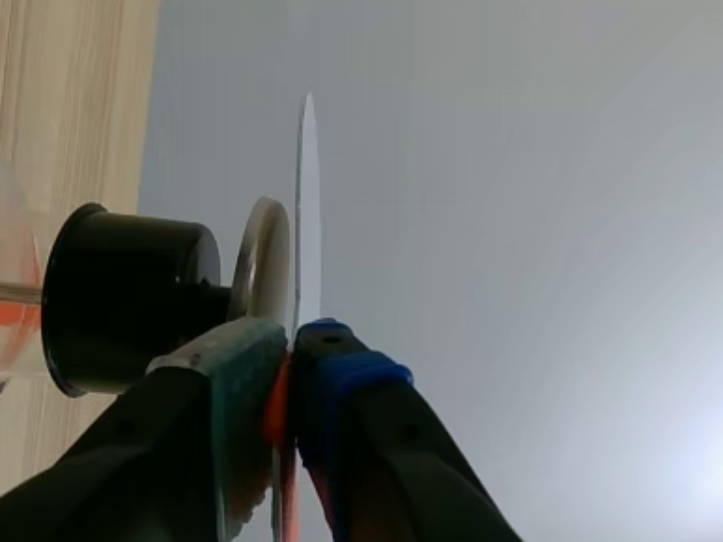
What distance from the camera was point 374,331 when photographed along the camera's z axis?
4.512 ft

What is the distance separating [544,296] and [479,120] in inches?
15.04

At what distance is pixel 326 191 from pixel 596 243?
1.456 feet

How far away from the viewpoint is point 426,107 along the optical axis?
1028mm

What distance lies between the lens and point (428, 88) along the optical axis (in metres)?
1.01

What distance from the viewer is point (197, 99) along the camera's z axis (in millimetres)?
1028

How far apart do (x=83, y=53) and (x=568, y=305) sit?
3.364 feet

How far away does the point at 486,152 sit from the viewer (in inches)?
42.36

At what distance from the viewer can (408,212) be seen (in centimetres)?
116.1

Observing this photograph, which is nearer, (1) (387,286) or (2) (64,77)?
(2) (64,77)

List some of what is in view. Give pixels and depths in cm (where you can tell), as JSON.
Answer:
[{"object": "black stopper", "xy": [124, 301], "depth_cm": 13.4}, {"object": "thin disc", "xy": [307, 202]}]

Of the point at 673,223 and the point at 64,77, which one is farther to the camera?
the point at 673,223

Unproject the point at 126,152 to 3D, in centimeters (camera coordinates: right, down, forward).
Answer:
(-16.4, -8.2, 51.7)

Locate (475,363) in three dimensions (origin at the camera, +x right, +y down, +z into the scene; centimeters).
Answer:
(22.1, 18.1, 141.8)

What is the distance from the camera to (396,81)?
1.00 m

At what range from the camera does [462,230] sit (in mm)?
1186

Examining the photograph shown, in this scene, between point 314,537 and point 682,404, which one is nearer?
point 682,404

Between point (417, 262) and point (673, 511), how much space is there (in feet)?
3.63
